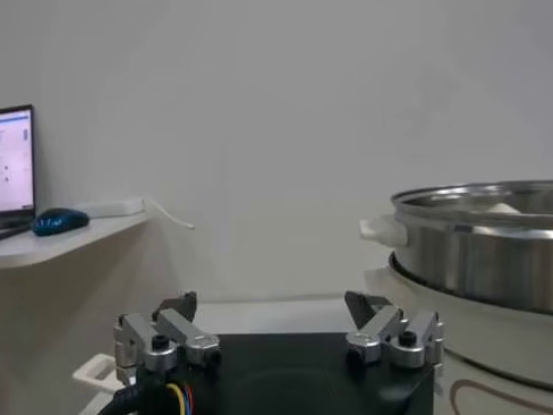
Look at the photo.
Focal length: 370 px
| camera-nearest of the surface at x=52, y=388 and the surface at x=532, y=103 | surface at x=532, y=103 |
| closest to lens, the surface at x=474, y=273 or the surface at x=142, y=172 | surface at x=474, y=273 |
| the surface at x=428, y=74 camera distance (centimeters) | 66.4 |
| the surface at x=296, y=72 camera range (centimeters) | 68.4 |
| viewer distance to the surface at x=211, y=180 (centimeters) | 73.0 |
